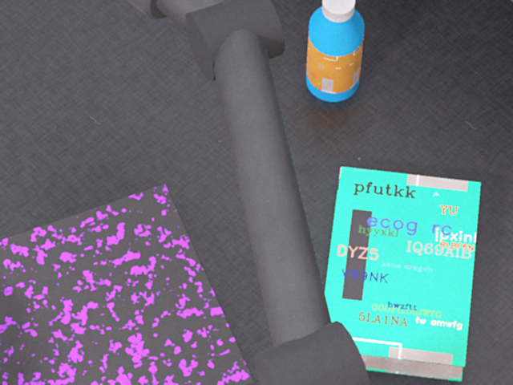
Input: What depth would a depth sensor at the camera report for the book near (404, 269) (m)?
Output: 1.99 m.
Input: Need to know if the surface at (253, 227) is further from the camera than the bottle near (334, 50).
Output: Nope.
Input: How far does the bottle near (334, 50) sit from the book near (404, 269) (m)?
Output: 0.22 m.
Input: how about the surface at (329, 51), is it farther than 1 m from the camera
Output: Yep.
Input: camera-to-surface at (411, 195) minus camera-to-surface at (308, 342) (m)?
Output: 0.46 m.
Input: Looking at this photo, what's the depth of the surface at (503, 18) (m)?
Output: 2.17 m.
Input: What's the depth to the surface at (346, 184) (m)?
Output: 2.03 m.
Input: Give me the range from the camera to the surface at (219, 322). Give it in m.
Output: 1.99 m.
